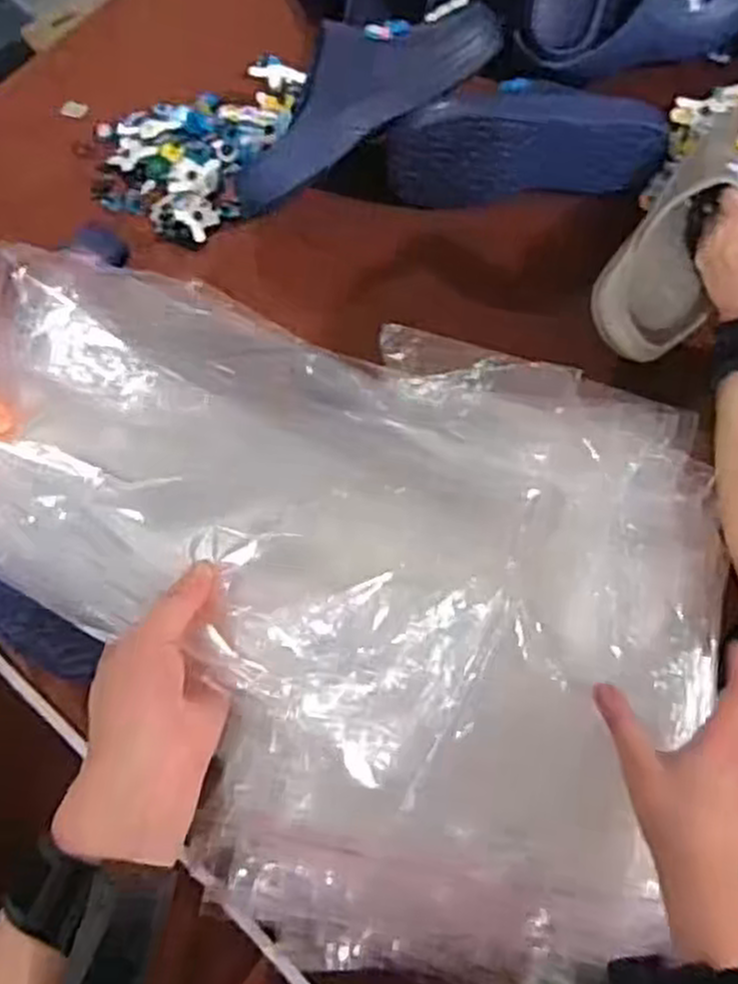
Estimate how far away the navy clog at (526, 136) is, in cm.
79.6
